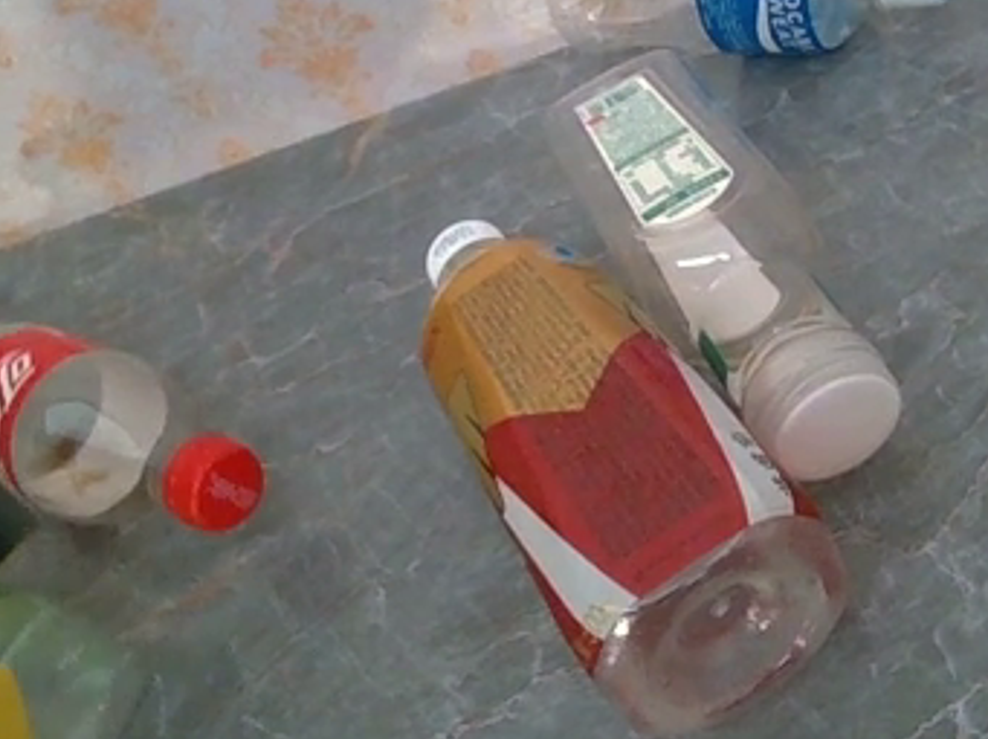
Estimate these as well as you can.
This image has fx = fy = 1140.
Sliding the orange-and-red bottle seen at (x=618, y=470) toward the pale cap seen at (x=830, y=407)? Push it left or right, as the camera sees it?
right
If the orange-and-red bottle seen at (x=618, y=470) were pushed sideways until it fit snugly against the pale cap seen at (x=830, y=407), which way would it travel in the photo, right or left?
right
